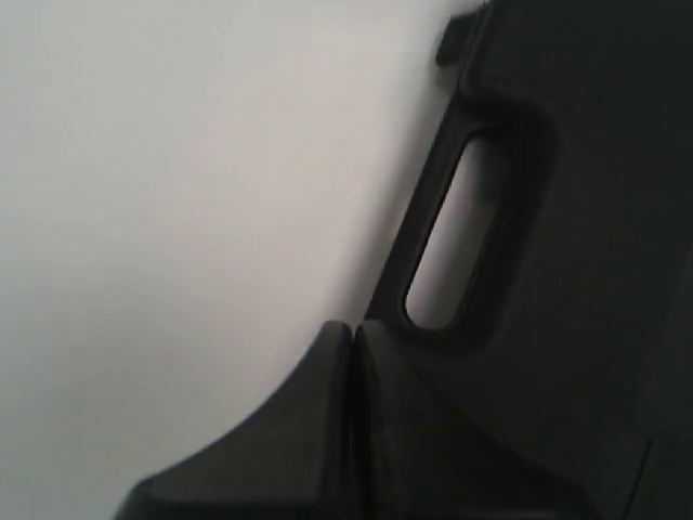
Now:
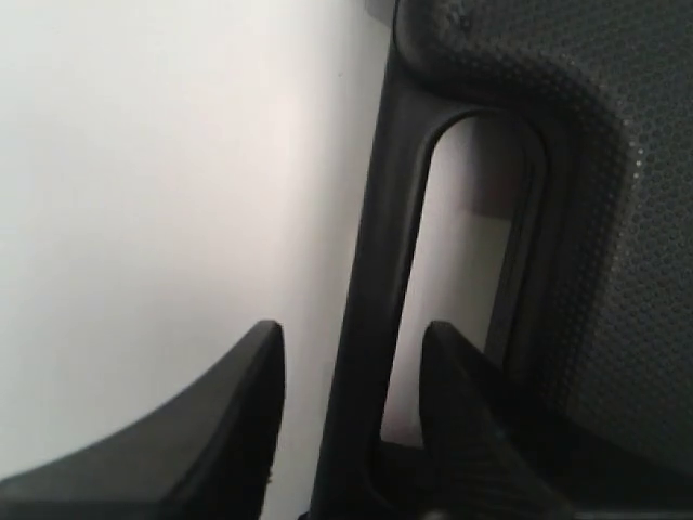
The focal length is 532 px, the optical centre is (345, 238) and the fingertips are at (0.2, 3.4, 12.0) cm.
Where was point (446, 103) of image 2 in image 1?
[477, 120]
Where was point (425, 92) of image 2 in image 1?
[466, 114]
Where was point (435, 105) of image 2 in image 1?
[470, 121]
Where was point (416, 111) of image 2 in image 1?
[459, 124]
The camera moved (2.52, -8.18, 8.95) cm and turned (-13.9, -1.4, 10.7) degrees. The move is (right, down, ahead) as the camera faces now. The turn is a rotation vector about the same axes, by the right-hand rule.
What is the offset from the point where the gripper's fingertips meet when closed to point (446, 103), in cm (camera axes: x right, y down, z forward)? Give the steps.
Same point in image 1: (477, 120)
Lens distortion: small
With the camera's turn undone = (477, 120) rotated by (13.9, 1.4, -10.7) degrees = (465, -54)
Shift in y = -54 − 103 = -157 px
Pixels from centre = -54 − 238 = -292 px
Depth = (focal length × move down − pixels from centre × move ahead) ÷ shift = (532 × (-8.18) − (-292) × 8.95) ÷ (-157) = (-4351.76 − (-2613.4)) ÷ (-157) = -1738.36 ÷ (-157) = 11.1 cm
Right of the camera = (x − centre x) × depth ÷ focal length = (446 − 345) × 11.1 ÷ 532 = 2.1 cm
Down from the camera = (y − centre y) × depth ÷ focal length = (103 − 238) × 11.1 ÷ 532 = -2.8 cm
Offset = (right, down, depth) − fingertips = (2.1, -2.8, 11.1) − (0.2, 3.4, 12.0) = (1.9, -6.2, -0.9) cm
Between the fingers? no
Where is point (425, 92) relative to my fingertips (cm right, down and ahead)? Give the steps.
Same point in image 1: (466, 114)
Lens distortion: small
With the camera's turn undone = (466, 114) rotated by (13.9, 1.4, -10.7) degrees = (452, -59)
Shift in y = -59 − 92 = -151 px
Pixels from centre = -59 − 238 = -297 px
Depth = (focal length × move down − pixels from centre × move ahead) ÷ shift = (532 × (-8.18) − (-297) × 8.95) ÷ (-151) = (-4351.76 − (-2658.15)) ÷ (-151) = -1693.61 ÷ (-151) = 11.2 cm
Right of the camera = (x − centre x) × depth ÷ focal length = (425 − 345) × 11.2 ÷ 532 = 1.7 cm
Down from the camera = (y − centre y) × depth ÷ focal length = (92 − 238) × 11.2 ÷ 532 = -3.1 cm
Offset = (right, down, depth) − fingertips = (1.7, -3.1, 11.2) − (0.2, 3.4, 12.0) = (1.5, -6.5, -0.8) cm
Between the fingers? no
